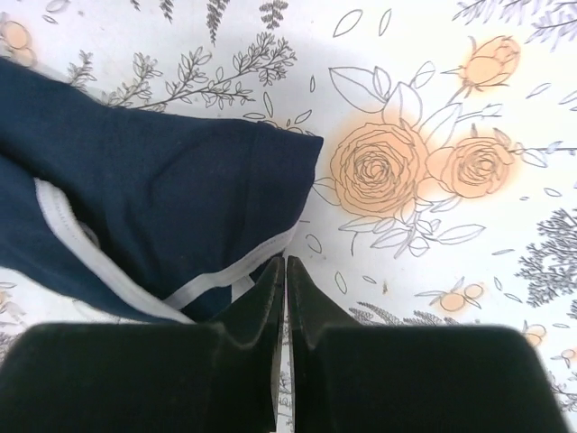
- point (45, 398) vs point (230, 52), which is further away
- point (230, 52)
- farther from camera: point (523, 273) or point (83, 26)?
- point (523, 273)
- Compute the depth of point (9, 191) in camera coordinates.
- 0.131 meters
